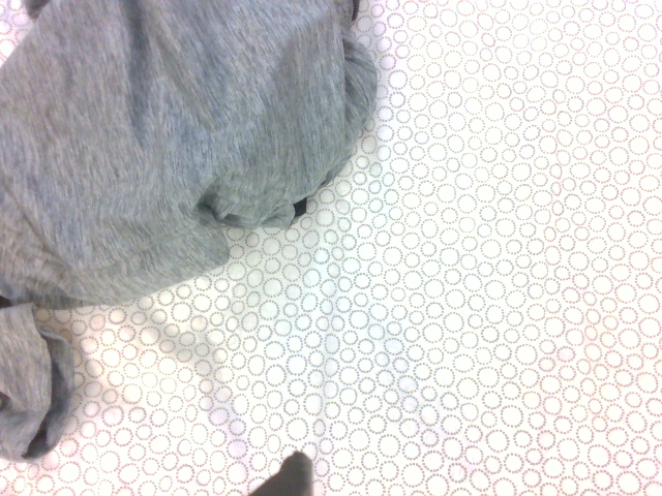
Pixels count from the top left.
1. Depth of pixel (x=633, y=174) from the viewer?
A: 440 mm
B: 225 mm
A
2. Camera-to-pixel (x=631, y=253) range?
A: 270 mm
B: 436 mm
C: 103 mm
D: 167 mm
B
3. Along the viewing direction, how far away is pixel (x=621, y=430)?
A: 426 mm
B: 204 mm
A
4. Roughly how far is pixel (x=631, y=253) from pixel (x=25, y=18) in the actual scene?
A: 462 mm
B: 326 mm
A
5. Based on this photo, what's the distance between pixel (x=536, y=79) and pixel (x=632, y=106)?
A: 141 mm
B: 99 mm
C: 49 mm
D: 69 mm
D
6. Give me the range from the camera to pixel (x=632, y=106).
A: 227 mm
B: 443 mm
B
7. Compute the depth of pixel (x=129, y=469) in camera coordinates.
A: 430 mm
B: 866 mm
A
